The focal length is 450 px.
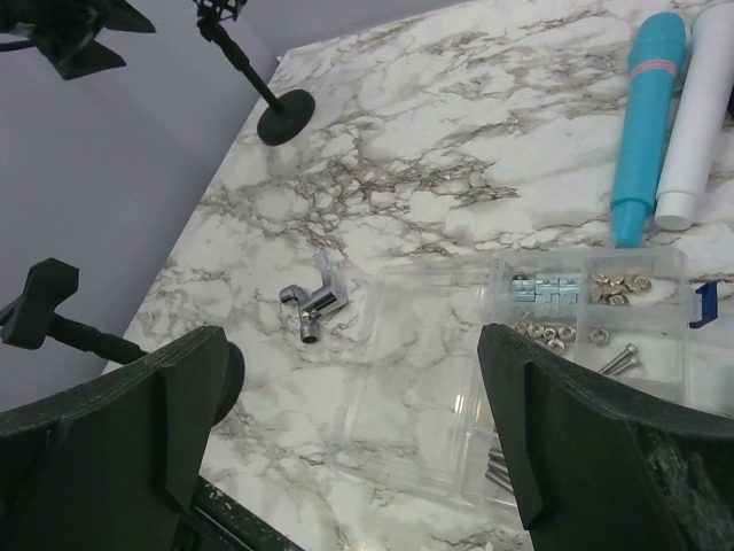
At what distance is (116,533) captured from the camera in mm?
84

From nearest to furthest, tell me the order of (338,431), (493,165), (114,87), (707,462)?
(707,462), (338,431), (493,165), (114,87)

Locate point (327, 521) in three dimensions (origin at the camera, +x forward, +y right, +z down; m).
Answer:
(0.393, -0.037, 0.214)

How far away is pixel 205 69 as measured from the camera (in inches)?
31.49

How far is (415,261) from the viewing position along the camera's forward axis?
1.559 feet

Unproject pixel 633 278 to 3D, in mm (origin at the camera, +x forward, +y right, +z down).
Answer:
(352, 208, 0)

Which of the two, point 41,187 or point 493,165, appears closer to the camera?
point 493,165

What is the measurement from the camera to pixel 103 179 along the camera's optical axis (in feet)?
2.26

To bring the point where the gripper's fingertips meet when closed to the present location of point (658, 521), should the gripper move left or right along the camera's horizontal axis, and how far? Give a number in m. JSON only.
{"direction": "right", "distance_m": 0.046}

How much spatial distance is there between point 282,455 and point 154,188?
523mm

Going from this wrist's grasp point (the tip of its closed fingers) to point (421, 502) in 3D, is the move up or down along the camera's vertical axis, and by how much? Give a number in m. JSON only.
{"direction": "down", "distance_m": 0.161}

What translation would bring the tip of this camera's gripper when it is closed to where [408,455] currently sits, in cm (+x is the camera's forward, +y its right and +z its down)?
(23.4, 3.9, 13.2)

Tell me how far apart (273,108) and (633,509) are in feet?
2.49

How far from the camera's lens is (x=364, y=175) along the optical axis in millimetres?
582

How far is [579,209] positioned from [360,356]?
0.25 meters

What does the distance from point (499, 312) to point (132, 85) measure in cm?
66.9

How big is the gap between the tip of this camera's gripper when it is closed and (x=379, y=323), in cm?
31.5

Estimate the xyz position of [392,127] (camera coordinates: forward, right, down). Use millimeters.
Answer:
(597, 30, -199)

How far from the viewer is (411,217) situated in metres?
0.51

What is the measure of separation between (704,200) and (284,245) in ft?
1.48

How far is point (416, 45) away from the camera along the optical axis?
658mm

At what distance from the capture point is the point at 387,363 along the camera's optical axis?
436 millimetres

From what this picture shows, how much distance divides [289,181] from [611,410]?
0.63m

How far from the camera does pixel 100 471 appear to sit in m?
0.08

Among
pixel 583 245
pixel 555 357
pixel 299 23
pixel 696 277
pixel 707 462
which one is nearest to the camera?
pixel 707 462

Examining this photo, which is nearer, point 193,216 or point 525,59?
point 525,59

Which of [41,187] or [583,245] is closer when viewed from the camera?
[583,245]
